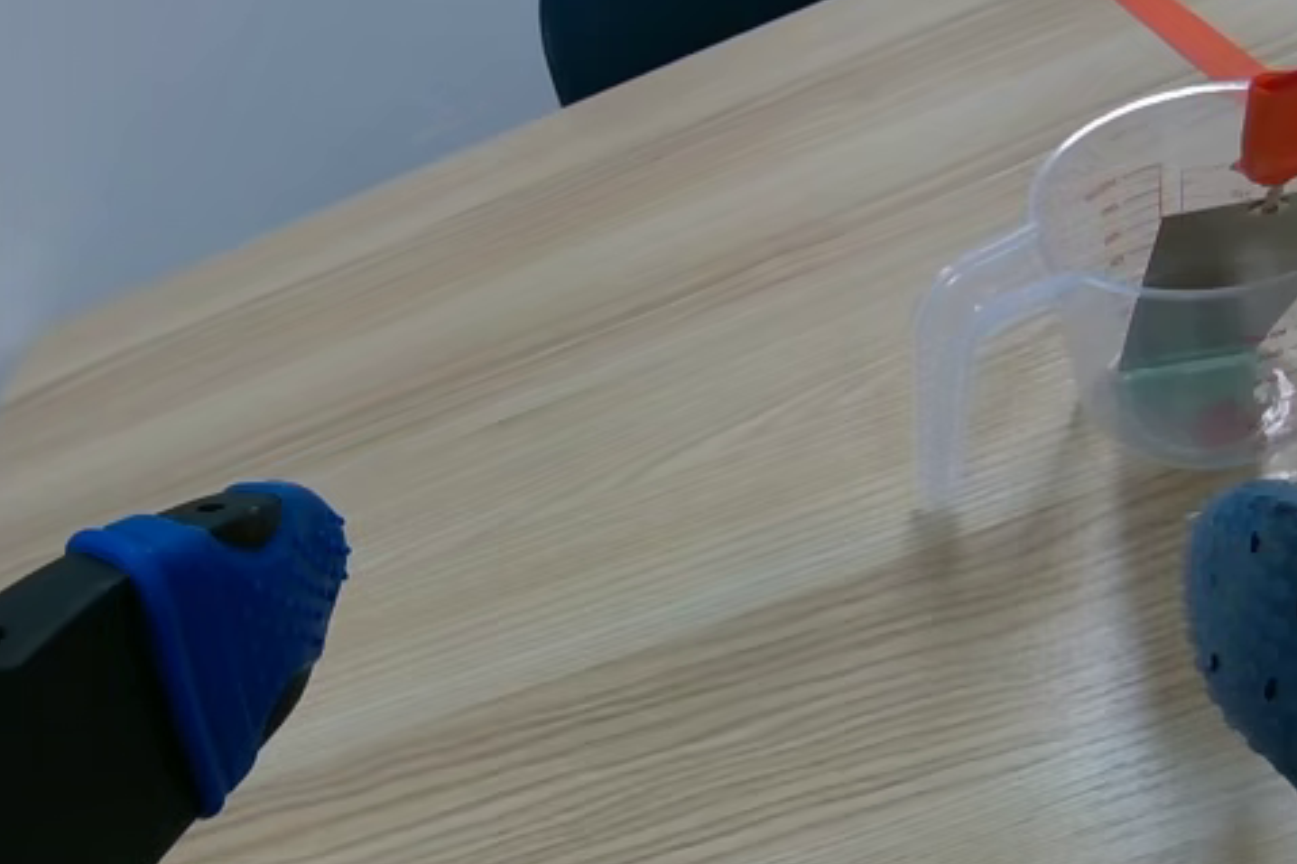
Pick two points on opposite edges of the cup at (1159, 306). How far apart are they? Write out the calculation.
Real size ~ 11.2 cm
Opposite edges: (1130, 104), (1183, 463)
Size in pixels = sqrt((1183 - 1130)**2 + (463 - 104)**2) = 363 px
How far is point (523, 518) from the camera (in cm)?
40.6
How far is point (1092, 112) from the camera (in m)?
0.453
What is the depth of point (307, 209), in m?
0.696
